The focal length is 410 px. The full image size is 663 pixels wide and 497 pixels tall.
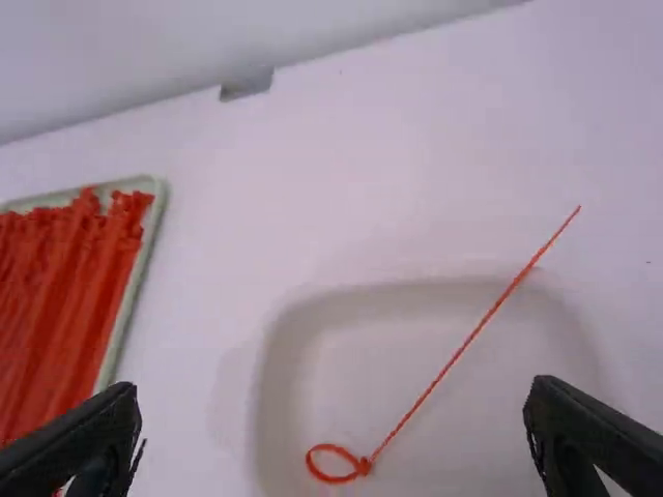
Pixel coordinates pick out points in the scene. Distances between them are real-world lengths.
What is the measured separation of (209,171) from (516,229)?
28.4cm

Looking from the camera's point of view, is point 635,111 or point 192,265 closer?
point 635,111

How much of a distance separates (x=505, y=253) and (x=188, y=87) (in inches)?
16.55

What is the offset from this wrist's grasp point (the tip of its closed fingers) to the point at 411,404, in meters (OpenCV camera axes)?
(0.047, 0.056, 0.148)

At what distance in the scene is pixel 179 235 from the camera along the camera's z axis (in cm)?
37.3

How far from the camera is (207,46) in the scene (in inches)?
17.46

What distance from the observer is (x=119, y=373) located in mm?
327

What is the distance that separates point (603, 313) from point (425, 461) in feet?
0.43

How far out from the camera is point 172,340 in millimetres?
324

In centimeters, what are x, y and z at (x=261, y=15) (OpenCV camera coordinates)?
(-7.2, -24.2, 40.9)

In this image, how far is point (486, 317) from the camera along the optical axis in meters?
0.25

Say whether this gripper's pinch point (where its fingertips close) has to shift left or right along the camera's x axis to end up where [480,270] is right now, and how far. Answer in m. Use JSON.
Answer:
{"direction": "right", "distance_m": 0.083}

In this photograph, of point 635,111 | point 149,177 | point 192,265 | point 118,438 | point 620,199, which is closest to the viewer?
point 118,438

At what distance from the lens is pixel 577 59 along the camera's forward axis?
314 millimetres

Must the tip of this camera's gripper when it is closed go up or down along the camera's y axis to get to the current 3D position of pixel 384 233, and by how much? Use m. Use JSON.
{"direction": "up", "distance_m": 0.050}

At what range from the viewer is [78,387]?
327 millimetres

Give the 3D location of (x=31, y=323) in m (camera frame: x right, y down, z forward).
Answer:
(-0.278, 0.065, 0.371)

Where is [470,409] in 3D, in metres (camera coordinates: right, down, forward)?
(0.079, 0.089, 0.230)

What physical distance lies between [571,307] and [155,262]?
0.33 metres

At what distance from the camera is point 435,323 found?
25.9cm

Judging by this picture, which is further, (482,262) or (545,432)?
(482,262)

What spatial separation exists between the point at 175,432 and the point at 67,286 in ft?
0.65

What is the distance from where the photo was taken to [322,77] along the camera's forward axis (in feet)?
1.34

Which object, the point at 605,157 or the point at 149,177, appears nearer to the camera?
the point at 605,157

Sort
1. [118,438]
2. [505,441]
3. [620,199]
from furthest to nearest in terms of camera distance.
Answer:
[620,199] → [505,441] → [118,438]

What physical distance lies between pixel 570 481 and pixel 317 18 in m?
0.44

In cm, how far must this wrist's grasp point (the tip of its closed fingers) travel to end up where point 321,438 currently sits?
17.5
